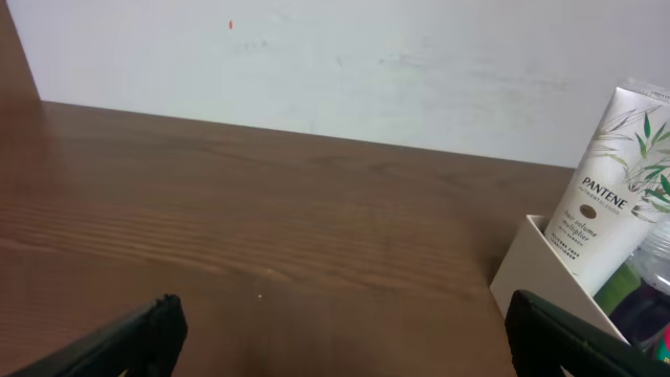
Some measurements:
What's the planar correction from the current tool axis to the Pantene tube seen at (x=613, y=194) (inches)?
It's 7.2 inches to the right and 1.1 inches down.
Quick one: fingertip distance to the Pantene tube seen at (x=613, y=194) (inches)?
Estimated at 8.8 inches.
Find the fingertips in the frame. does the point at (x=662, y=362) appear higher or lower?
In the frame, the point at (x=662, y=362) appears lower than the fingertips.
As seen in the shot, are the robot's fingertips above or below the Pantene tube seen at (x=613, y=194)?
The robot's fingertips appear below the Pantene tube seen at (x=613, y=194) in the shot.
